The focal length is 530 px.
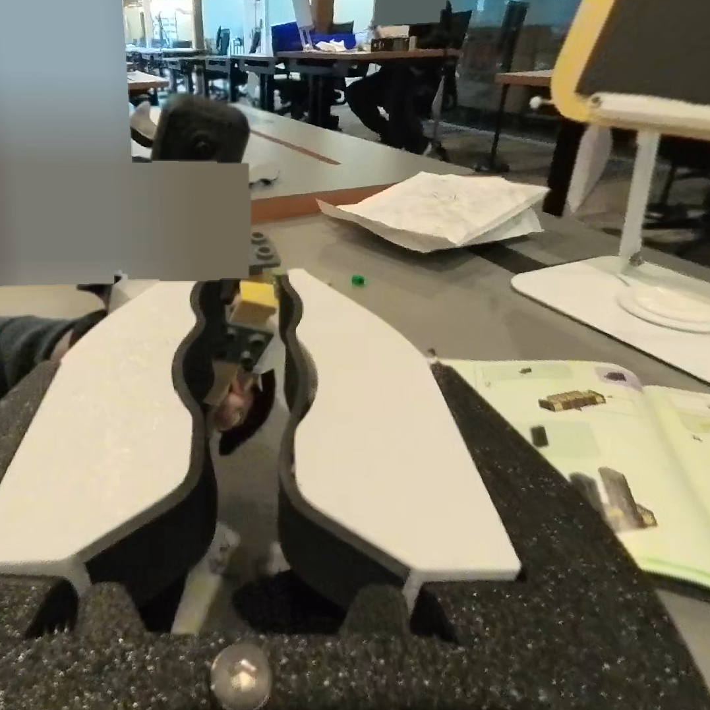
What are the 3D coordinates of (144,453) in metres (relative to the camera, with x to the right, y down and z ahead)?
(-0.031, 0.014, 0.073)

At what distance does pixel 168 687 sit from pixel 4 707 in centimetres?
1.4

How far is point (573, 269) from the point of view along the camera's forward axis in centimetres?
59.2

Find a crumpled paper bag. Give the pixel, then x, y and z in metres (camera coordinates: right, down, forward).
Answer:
(436,206), at (0.082, -0.168, 0.614)

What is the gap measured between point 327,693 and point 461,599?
0.020m

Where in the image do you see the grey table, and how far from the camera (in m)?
(471, 295), 0.536 m

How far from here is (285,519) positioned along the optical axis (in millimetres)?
76

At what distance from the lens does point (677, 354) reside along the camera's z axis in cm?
45.7

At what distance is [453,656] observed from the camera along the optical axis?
0.187 ft

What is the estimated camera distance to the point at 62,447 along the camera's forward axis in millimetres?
71

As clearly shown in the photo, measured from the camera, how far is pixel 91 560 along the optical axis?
60 millimetres

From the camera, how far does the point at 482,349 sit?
0.449 metres

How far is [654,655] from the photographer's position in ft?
0.215

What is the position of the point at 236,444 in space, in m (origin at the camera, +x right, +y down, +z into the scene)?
(-0.071, 0.051, 0.300)
